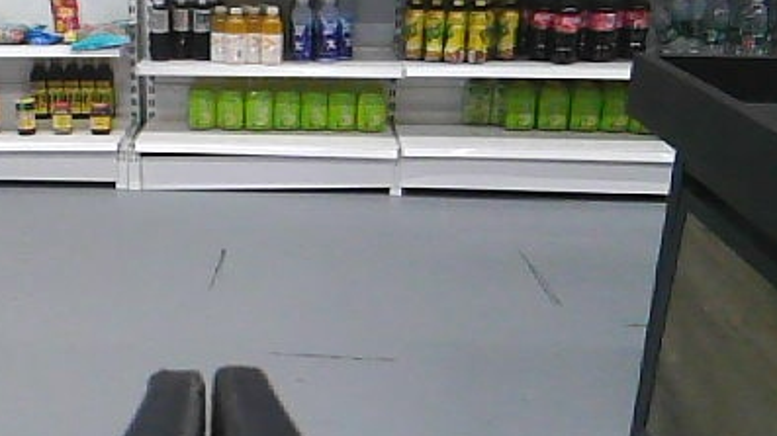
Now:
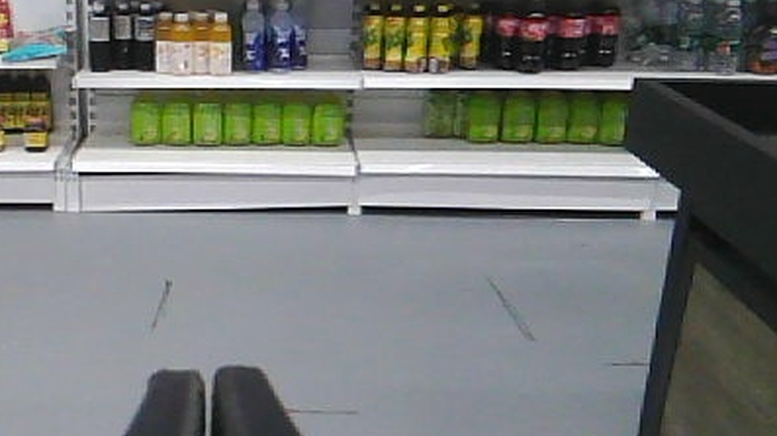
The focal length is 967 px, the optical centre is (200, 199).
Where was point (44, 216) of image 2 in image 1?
[107, 193]
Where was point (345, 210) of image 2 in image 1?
[387, 191]
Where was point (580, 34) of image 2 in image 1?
[611, 27]
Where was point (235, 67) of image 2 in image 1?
[285, 57]
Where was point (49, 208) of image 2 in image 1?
[113, 186]
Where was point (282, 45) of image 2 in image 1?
[329, 37]
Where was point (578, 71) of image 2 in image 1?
[610, 62]
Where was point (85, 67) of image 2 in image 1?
[145, 57]
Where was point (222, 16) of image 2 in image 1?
[273, 10]
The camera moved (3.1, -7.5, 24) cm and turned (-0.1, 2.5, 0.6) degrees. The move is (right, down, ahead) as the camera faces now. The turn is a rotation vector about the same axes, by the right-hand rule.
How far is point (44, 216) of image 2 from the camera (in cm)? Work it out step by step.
Same point in image 1: (107, 193)
Lens distortion: small
Corrected for the turn = (107, 193) rotated by (0.1, -2.5, -0.6) degrees = (64, 192)
Parallax in y = 192 - 216 = -24 px
Pixels from centre = 192 - 199 = -7 px
Depth = (focal length * move down - pixels from centre * move ahead) / parallax = (967 * (-7.5) - (-7) * 24) / (-24) = (-7252.5 - (-168)) / (-24) = -7084.5 / (-24) = 295.2 cm
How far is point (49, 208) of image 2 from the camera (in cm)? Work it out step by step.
Same point in image 1: (113, 186)
Lens distortion: small
Corrected for the turn = (113, 186) rotated by (0.1, -2.5, -0.6) degrees = (70, 185)
Parallax in y = 185 - 208 = -23 px
Pixels from centre = 185 - 199 = -14 px
Depth = (focal length * move down - pixels from centre * move ahead) / parallax = (967 * (-7.5) - (-14) * 24) / (-23) = (-7252.5 - (-336)) / (-23) = -6916.5 / (-23) = 300.7 cm
